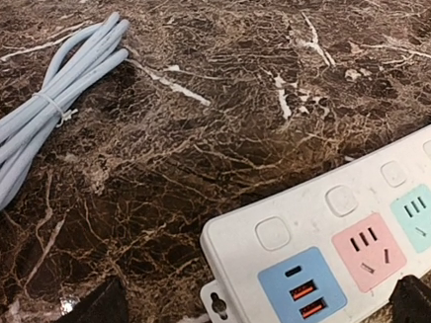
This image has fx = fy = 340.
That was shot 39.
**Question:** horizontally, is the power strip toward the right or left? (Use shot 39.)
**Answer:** right

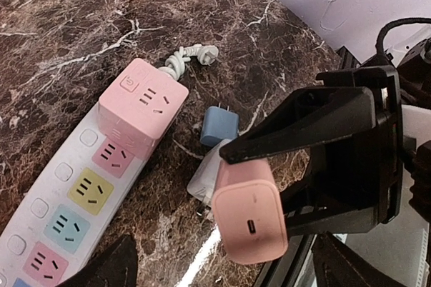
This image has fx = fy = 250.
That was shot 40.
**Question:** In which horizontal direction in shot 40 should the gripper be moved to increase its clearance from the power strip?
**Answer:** right

